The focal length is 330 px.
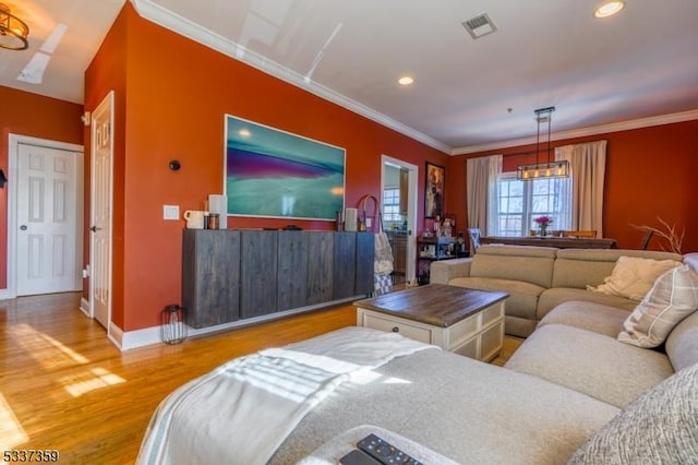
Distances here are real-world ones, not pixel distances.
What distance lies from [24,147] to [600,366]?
6.42 meters

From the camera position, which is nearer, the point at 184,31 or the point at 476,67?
the point at 184,31

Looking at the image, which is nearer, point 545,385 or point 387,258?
point 545,385

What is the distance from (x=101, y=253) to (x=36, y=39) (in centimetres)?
217

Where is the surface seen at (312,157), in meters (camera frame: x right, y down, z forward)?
(-0.46, -0.95, 4.13)

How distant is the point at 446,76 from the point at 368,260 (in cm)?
246

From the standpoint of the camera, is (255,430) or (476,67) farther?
(476,67)

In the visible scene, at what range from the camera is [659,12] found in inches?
103

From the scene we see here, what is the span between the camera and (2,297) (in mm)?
4211

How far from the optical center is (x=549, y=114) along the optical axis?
4.89 metres

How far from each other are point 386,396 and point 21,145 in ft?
19.2

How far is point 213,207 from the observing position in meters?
3.05

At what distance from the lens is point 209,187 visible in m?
3.17

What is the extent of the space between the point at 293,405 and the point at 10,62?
5075 millimetres

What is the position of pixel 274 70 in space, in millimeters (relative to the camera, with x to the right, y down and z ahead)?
(-833, -1806, 3633)

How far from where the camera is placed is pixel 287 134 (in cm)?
383

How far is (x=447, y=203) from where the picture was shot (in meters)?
7.23

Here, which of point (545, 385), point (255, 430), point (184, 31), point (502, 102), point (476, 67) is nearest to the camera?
point (255, 430)

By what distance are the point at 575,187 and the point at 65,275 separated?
825 cm

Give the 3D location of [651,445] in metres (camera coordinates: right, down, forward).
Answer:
(0.43, 0.31, 0.47)

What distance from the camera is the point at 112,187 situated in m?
2.88

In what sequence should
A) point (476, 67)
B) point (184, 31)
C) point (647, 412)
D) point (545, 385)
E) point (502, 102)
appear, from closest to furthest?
1. point (647, 412)
2. point (545, 385)
3. point (184, 31)
4. point (476, 67)
5. point (502, 102)

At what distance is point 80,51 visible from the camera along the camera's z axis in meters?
3.41
